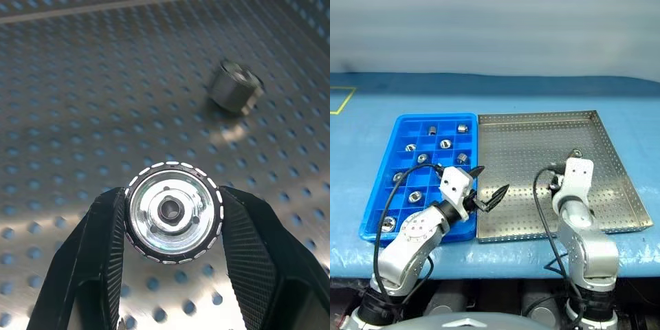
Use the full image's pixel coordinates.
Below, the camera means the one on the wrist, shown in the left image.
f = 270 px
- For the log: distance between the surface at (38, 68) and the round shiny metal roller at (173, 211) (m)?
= 0.233
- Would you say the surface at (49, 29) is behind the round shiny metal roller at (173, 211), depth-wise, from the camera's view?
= Yes.
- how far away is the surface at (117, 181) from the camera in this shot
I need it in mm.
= 194
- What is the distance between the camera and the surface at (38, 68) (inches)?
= 10.1
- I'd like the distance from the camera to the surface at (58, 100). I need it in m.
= 0.234
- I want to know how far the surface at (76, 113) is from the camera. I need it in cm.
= 22.6
